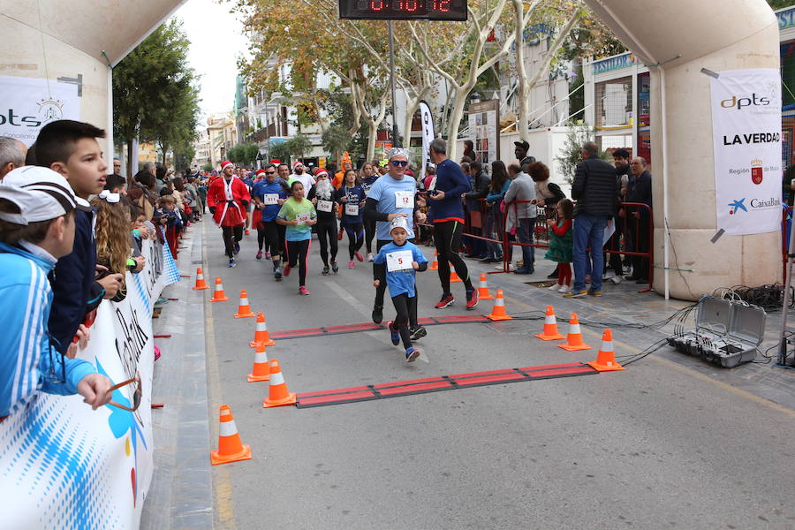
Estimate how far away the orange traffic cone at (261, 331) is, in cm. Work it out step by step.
Edges: (259, 311), (259, 344)
Actual size ~ 35.1 cm
Apparent size = 344 - 311 = 33 px
Focal length ~ 740 px
Depth = focal length * actual size / apparent size = 740 * 35.1 / 33 = 787.1 cm
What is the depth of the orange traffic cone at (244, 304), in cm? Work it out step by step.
Edges: (244, 289), (244, 318)
Actual size ~ 38.0 cm
Apparent size = 318 - 289 = 29 px
Depth = focal length * actual size / apparent size = 740 * 38.0 / 29 = 969.7 cm
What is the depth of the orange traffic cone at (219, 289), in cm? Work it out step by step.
Edges: (217, 276), (219, 301)
Actual size ~ 38.0 cm
Apparent size = sqrt((219 - 217)**2 + (301 - 276)**2) = 25 px
Depth = focal length * actual size / apparent size = 740 * 38.0 / 25 = 1124.8 cm
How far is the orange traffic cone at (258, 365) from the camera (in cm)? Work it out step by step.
Edges: (262, 343), (251, 382)
Actual size ~ 37.6 cm
Apparent size = sqrt((262 - 251)**2 + (382 - 343)**2) = 41 px
Depth = focal length * actual size / apparent size = 740 * 37.6 / 41 = 678.6 cm
